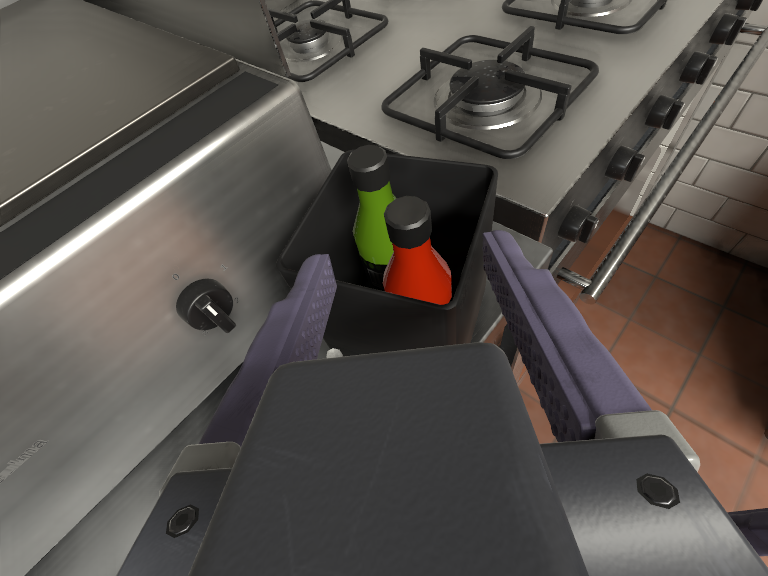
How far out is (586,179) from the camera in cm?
45.3

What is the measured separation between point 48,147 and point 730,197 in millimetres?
1580

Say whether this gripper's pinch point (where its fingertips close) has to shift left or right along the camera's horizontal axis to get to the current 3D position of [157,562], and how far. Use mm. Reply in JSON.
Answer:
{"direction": "left", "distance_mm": 41}

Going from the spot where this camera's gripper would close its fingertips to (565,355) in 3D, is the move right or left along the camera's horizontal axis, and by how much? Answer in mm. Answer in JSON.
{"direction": "right", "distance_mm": 32}

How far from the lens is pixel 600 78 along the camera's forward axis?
0.509 m

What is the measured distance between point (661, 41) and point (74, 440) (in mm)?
774

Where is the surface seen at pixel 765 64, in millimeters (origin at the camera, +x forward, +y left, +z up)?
(923, -906, 531)

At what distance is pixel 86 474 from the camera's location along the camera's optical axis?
26.0 cm

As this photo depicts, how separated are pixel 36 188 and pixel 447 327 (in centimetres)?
23.5

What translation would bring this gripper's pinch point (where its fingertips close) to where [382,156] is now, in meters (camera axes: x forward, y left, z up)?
(0.056, 0.011, 0.064)

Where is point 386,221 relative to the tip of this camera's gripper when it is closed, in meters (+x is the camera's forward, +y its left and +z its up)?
(0.029, 0.008, 0.022)

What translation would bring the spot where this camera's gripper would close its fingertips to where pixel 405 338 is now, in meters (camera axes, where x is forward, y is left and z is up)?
(0.064, -0.003, -0.042)

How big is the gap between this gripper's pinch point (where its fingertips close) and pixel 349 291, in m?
0.049

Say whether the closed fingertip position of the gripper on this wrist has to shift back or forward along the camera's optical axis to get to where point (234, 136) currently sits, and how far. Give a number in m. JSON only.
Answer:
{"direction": "forward", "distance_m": 0.064}

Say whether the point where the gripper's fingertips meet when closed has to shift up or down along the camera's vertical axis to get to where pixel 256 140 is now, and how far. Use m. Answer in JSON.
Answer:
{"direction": "up", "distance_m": 0.081}

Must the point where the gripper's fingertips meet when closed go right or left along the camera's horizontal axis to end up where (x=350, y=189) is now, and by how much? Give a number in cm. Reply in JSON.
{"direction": "left", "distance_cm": 3.4}

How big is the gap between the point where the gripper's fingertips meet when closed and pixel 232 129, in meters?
0.144

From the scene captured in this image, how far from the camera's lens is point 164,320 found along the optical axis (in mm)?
252

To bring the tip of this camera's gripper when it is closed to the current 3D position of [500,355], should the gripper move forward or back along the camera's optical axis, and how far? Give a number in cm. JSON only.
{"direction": "back", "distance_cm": 12.0}

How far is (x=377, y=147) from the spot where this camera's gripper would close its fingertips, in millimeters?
94
